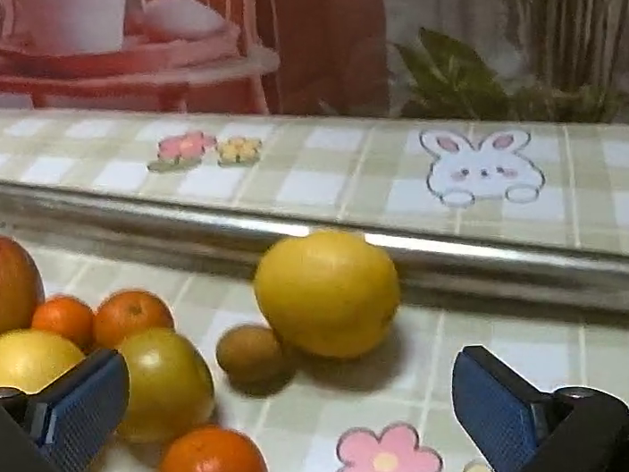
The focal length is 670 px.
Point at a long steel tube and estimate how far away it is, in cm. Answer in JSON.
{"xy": [457, 268], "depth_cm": 29.2}
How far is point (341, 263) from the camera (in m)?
0.264
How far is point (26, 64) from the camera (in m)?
0.718
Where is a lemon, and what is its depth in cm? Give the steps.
Position in the image: (329, 292)
Edge pixels: (258, 263), (392, 317)
Size in pixels = sqrt((392 - 258)^2 + (317 - 263)^2) = 144 px
True size ≈ 6.0 cm
Depth = focal length * true size / size in pixels = 670 * 6.0 / 144 = 27.9 cm
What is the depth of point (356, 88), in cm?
66.0
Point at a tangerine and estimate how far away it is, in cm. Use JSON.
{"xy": [214, 469], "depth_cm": 21.7}
